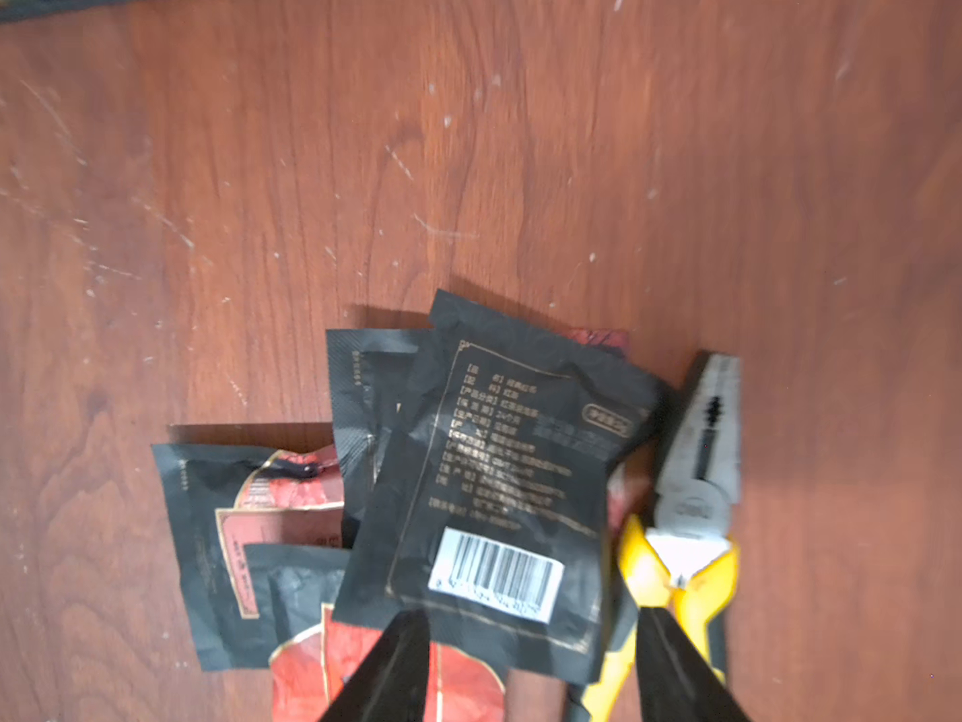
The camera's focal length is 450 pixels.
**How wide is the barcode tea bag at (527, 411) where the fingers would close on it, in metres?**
0.065 meters

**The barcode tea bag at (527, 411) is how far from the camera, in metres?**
0.128 meters

